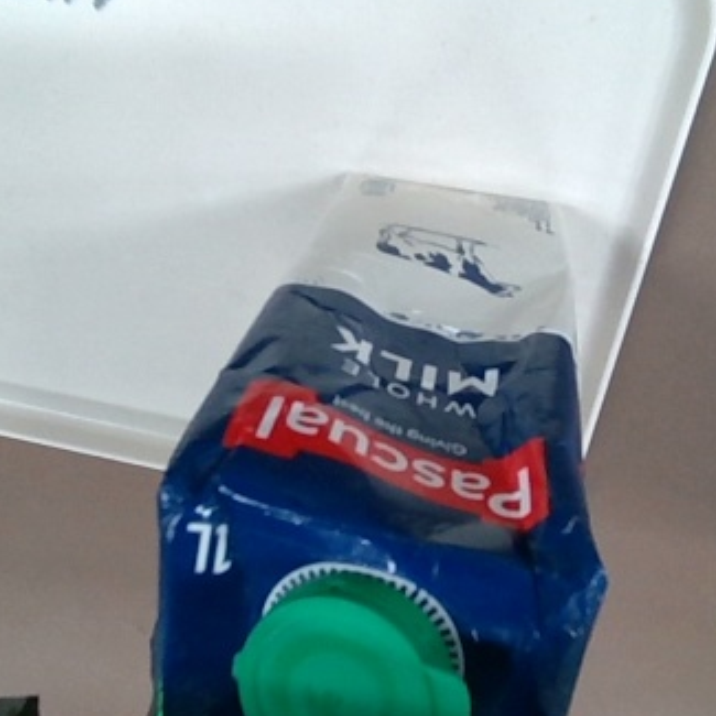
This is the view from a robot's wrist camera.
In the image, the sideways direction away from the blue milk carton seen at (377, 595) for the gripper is left.
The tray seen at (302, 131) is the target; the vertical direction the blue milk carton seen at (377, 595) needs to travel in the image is up.
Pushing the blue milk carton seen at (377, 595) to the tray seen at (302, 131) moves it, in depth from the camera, farther
